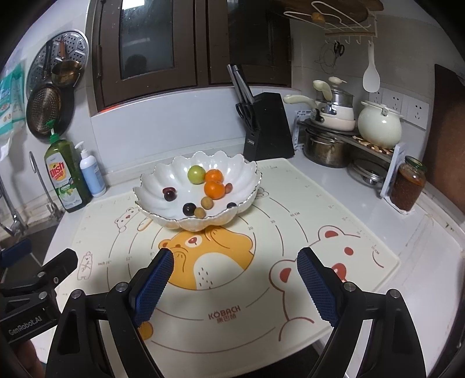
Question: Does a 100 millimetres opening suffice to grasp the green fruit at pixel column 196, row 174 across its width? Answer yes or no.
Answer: yes

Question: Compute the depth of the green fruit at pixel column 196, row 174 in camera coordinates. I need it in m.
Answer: About 0.449 metres.

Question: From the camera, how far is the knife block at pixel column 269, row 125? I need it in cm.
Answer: Around 51.0 centimetres.

